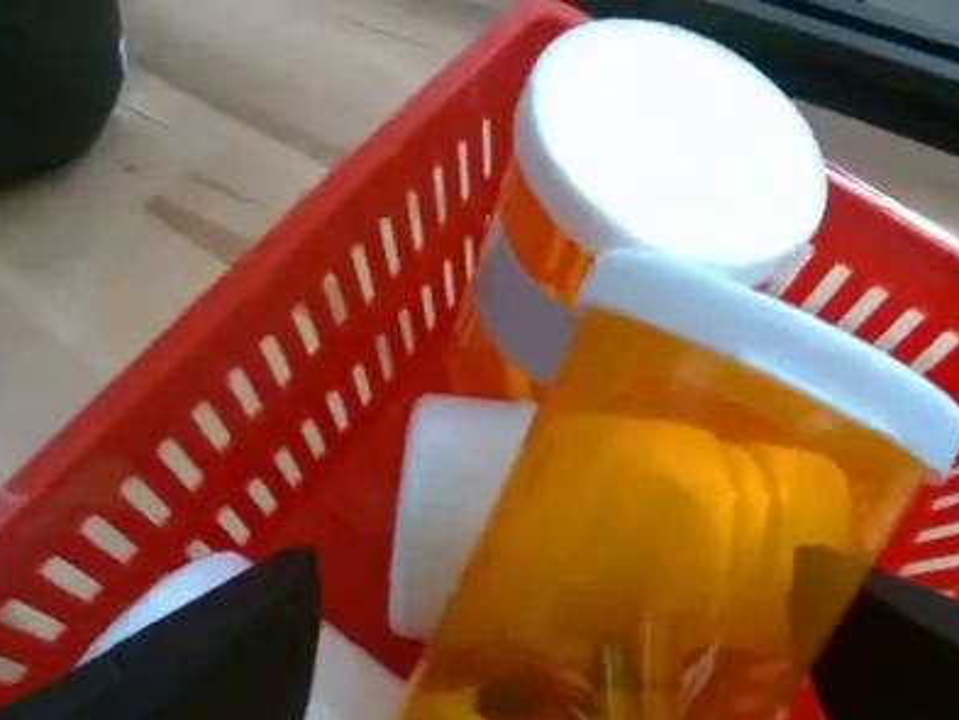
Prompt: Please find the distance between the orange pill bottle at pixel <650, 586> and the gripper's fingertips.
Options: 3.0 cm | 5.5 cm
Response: 3.0 cm

